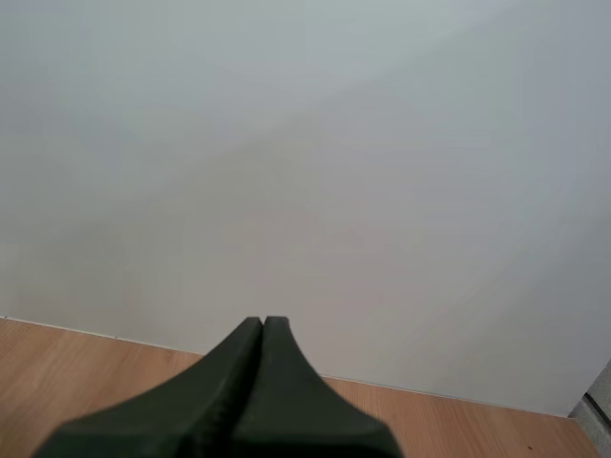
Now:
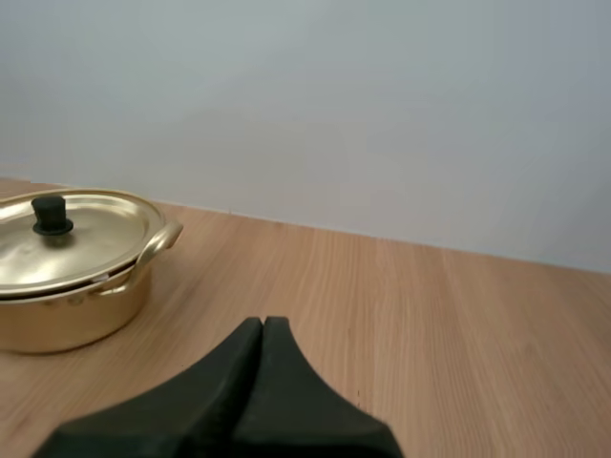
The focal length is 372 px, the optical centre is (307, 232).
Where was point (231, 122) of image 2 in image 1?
[113, 256]
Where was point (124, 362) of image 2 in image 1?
out of view
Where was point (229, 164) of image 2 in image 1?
[113, 294]
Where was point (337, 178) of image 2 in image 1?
[230, 314]
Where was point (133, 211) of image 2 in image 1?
out of view
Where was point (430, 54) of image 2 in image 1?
[320, 213]
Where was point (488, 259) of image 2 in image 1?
[382, 392]
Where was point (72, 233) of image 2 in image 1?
out of view
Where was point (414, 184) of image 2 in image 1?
[309, 324]
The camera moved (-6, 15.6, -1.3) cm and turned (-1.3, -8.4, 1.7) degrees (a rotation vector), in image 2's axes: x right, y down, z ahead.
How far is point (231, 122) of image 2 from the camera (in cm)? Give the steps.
Match in image 1: (113, 256)
Lens distortion: small
With the camera's turn undone = (113, 256) rotated by (1.3, 8.4, -1.7) degrees = (179, 251)
Disparity in y = 251 - 122 = 129 px
Pixels from centre = 251 - 232 = 19 px
Depth = (focal length · move down - pixels from centre · move ahead) / disparity = (372 · 15.6 - 19 · (-1.3)) / 129 = (5803.2 - (-24.7)) / 129 = 5827.9 / 129 = 45.2 cm
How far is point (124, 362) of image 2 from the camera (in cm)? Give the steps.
Match in image 1: out of view, so can't triangulate
Depth by eye ≈ 28.1 cm
